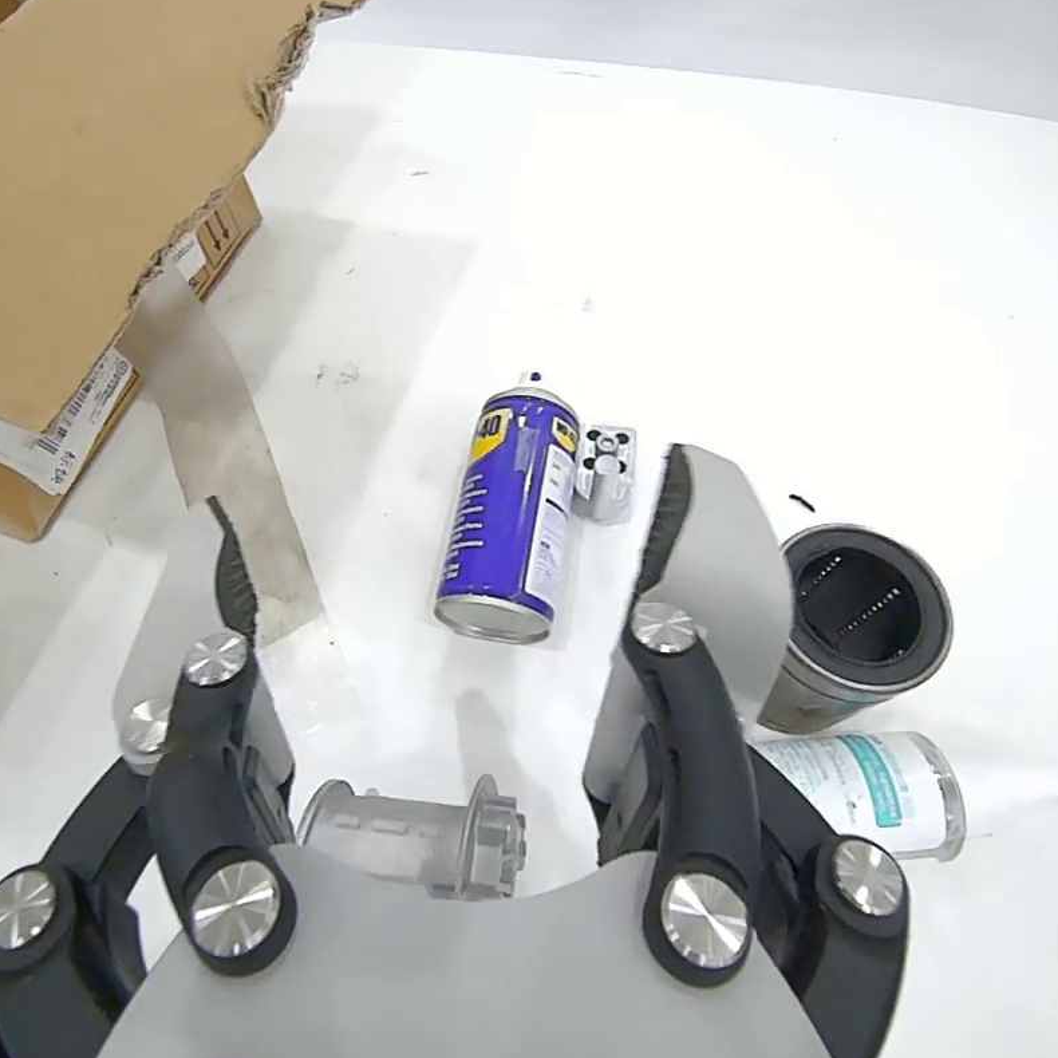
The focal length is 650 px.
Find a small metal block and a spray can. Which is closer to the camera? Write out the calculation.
Small metal block: at (608, 473), depth ~ 26.8 cm
Spray can: at (509, 517), depth ~ 23.1 cm
Compare the depths: 23.1 < 26.8
Closer to the camera: spray can
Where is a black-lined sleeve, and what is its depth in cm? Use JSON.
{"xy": [859, 623], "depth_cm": 19.8}
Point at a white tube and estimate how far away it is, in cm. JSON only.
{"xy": [864, 794], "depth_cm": 18.4}
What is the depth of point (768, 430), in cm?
29.2
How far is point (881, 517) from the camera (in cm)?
26.6
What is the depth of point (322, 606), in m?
0.274
